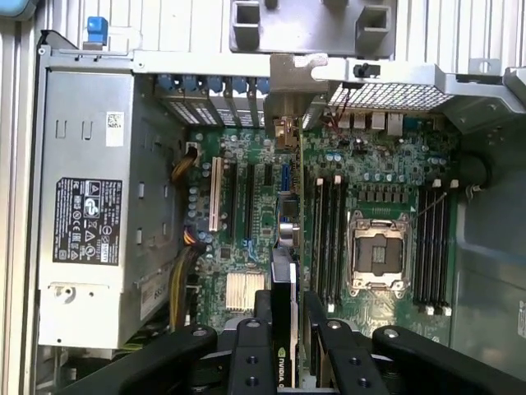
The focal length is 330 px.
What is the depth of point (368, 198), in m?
0.380
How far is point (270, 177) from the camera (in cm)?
37.8
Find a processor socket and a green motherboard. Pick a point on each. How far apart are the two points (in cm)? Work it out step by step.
Processor socket: pixel (379, 244), depth ≈ 38.4 cm
Green motherboard: pixel (384, 170), depth ≈ 38.5 cm
Offset in the image plane ≈ 8.8 cm
Depth offset = 38.5 - 38.4 = 0.1 cm
Total distance = √(offset in the image plane² + depth offset²) = √(8.8² + 0.1²) = 8.8 cm
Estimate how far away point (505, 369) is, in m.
0.298
